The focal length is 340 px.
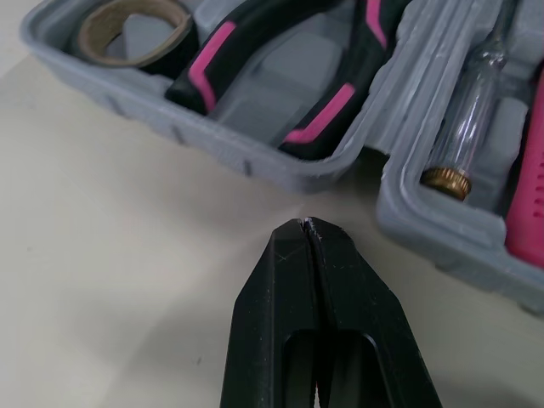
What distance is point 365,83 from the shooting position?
10.6cm

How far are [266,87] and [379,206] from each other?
55mm

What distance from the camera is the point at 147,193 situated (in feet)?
0.35

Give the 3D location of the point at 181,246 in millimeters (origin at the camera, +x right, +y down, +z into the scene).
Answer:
(-27, 13, 99)

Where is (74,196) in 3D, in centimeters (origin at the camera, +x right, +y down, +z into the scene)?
(-6.2, -0.2, 10.5)

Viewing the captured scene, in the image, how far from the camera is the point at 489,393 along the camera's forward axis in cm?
8.2

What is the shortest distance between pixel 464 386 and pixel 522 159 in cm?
7.1

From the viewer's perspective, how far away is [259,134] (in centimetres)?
10.8

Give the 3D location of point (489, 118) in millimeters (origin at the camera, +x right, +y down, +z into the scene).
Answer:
(70, -27, 107)

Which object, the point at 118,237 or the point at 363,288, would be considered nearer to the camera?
the point at 363,288

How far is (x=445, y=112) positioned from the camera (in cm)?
10.4

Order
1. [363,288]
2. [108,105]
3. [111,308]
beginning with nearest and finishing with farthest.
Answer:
[363,288] → [111,308] → [108,105]

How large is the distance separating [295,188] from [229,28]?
5.9 centimetres

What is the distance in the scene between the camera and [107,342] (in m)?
0.09

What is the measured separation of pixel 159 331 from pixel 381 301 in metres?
0.06

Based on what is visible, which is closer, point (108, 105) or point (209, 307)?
point (209, 307)

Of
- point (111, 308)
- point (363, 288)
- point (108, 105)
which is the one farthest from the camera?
point (108, 105)

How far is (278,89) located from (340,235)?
0.182 ft

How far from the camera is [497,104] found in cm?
11.1

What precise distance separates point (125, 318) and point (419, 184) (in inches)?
3.40

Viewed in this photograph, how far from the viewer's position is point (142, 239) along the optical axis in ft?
0.33

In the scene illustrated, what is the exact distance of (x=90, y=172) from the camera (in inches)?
4.27

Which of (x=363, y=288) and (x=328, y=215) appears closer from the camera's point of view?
(x=363, y=288)
